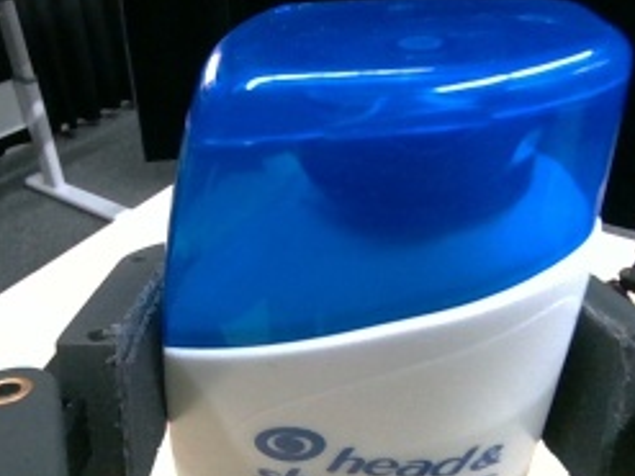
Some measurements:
Tell me if the spot at pixel (368, 346) is beyond 0.4 feet from the camera.
Options: Yes | No

No

Work out how far the spot at pixel (11, 248) is from the camera's viewpoint.
Options: 5 feet | 11 feet | 1 foot | 2 feet

5 feet

Which is the closer of the two, the spot at pixel (24, 165) or the spot at pixel (186, 52)?
Options: the spot at pixel (24, 165) | the spot at pixel (186, 52)

the spot at pixel (186, 52)

Find the real distance, not the image one, between the spot at pixel (57, 209) and the spot at pixel (368, 346).
Options: 1 foot | 6 feet | 13 feet | 3 feet

6 feet

Which is nearer in depth, the spot at pixel (57, 209) or the spot at pixel (129, 464)?
Options: the spot at pixel (129, 464) | the spot at pixel (57, 209)

the spot at pixel (129, 464)

In this photo, does the spot at pixel (194, 387) lie less than 0.5 feet from the point the shot was taken from?
Options: No | Yes

Yes

From the spot at pixel (194, 387), how far is the spot at pixel (11, 248)?
Options: 6 feet | 11 feet | 3 feet

6 feet

Please compute the straight-line distance between the spot at pixel (186, 52) and the spot at pixel (129, 464).
Options: 5 feet | 8 feet | 11 feet

5 feet

